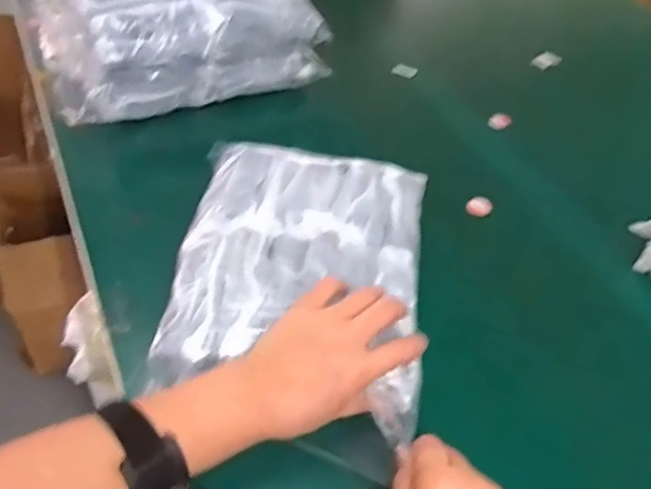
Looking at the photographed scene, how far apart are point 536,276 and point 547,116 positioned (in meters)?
0.43

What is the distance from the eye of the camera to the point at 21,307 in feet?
3.62

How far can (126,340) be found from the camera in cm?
49.2

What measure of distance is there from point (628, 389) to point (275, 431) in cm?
41.4

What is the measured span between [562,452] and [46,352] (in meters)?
1.05

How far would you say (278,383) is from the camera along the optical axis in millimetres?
394

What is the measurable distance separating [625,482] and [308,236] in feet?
1.32

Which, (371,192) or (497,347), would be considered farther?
(497,347)

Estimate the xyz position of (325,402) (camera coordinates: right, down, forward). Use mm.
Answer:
(-1, 108, 403)

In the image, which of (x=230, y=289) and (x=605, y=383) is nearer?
(x=230, y=289)

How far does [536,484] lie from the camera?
0.64 metres

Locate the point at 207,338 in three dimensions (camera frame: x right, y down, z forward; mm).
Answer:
(-88, 70, 433)

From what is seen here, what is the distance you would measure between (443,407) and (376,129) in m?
0.37

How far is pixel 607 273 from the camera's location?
26.08 inches

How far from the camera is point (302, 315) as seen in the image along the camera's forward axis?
0.42 meters

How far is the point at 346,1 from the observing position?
1.09m

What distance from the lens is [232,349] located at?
1.422ft

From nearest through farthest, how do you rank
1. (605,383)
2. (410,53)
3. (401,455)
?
1. (401,455)
2. (605,383)
3. (410,53)

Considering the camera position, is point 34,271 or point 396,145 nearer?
point 396,145

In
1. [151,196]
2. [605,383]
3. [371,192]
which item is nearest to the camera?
[371,192]

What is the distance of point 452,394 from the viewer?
2.297 ft

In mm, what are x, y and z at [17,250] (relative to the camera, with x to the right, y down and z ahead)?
(-558, 10, 1032)

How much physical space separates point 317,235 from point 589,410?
363mm
